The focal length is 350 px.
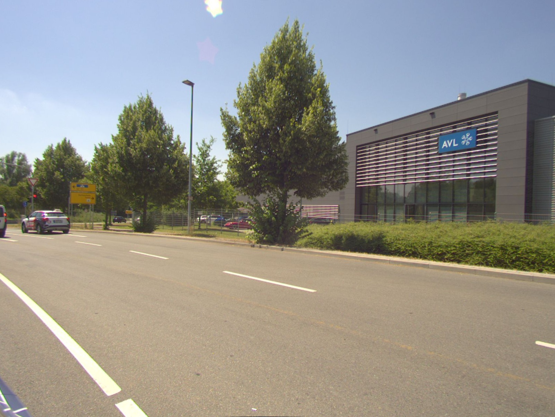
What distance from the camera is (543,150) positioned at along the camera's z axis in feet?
79.2

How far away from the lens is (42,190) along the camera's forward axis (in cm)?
4224

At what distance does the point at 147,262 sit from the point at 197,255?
170 centimetres

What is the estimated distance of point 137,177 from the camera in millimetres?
23921

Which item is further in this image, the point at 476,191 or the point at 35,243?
the point at 476,191

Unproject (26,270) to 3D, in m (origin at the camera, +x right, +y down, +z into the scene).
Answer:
(-6.41, 1.53, 8.64)

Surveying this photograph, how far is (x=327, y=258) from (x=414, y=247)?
5087 mm

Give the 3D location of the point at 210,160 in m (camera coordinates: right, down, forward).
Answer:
(-7.53, -5.20, 38.50)

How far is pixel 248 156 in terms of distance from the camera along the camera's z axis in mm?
13912

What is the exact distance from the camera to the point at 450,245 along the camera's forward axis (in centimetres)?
1233

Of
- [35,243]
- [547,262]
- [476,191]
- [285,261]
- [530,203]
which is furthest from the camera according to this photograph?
[476,191]

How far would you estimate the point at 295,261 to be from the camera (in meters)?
9.33

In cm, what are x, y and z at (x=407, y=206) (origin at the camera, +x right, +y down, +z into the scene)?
(1271, -15, 3440)

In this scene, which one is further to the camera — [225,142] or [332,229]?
[332,229]

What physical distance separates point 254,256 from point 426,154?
89.7 feet

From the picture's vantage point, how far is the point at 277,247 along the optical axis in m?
12.2

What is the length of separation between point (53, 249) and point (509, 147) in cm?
2853

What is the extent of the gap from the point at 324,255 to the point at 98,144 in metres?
20.0

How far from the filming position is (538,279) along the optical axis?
658cm

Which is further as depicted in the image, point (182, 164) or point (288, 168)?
point (182, 164)

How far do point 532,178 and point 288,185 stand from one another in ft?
65.8

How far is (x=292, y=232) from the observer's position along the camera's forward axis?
13.8 m

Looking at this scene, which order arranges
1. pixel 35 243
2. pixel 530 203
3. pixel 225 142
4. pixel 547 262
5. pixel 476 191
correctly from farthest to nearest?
1. pixel 476 191
2. pixel 530 203
3. pixel 35 243
4. pixel 225 142
5. pixel 547 262
